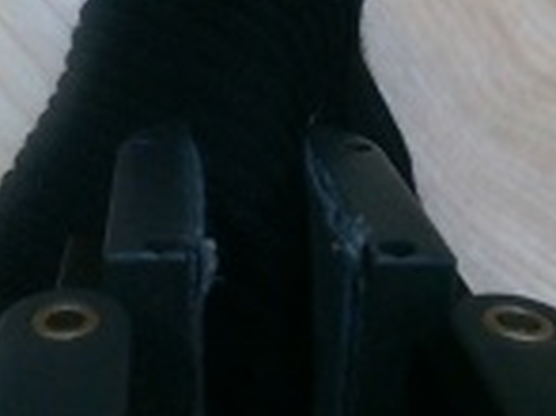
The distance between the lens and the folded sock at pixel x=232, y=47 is 9.8 cm.
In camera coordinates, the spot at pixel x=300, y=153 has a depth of 9.8 cm.
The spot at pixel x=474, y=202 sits 15.2 cm from the camera.
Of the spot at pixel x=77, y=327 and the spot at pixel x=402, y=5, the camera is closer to the spot at pixel x=77, y=327.
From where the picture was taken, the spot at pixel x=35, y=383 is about 6.2 cm away.
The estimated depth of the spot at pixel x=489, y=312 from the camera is 7.5 cm.
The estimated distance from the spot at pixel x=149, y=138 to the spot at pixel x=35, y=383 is 3.8 cm.
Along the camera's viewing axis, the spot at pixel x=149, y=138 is 9.3 cm out.
